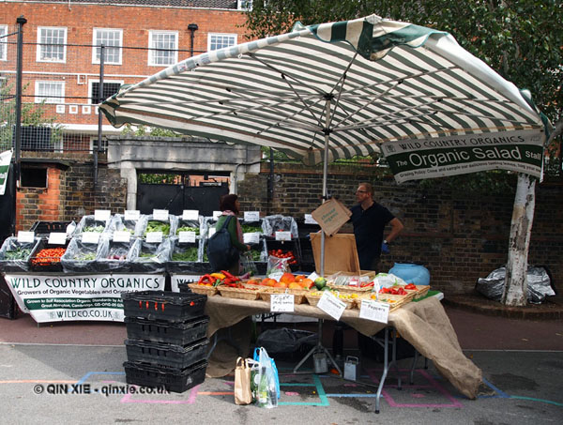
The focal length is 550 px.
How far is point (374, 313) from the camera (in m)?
4.715
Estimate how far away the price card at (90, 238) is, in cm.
814.8
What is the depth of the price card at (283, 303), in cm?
508.6
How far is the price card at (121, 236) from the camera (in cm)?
823.4
